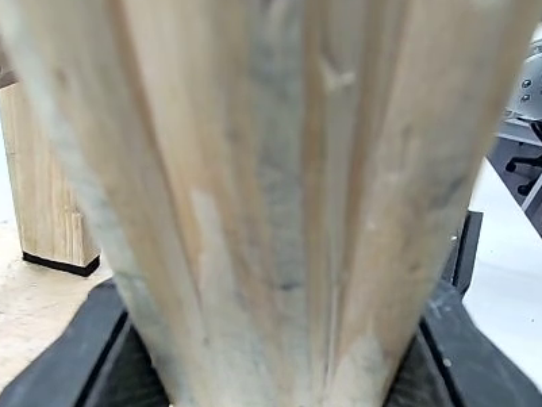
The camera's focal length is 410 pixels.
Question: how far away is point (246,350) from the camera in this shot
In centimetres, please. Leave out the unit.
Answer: 5.9

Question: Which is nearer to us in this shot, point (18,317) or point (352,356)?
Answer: point (352,356)

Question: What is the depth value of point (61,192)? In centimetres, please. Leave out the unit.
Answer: 23.0

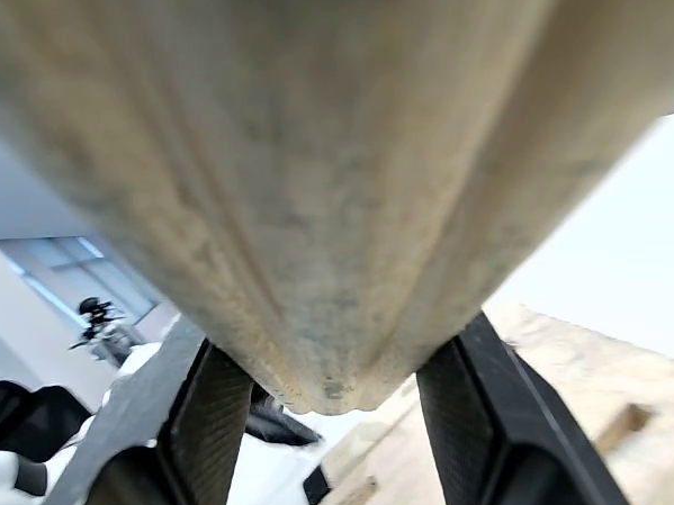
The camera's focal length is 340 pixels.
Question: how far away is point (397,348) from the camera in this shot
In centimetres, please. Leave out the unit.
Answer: 6.9

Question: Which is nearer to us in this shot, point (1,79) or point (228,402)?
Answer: point (1,79)

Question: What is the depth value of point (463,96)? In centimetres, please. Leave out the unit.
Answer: 3.5

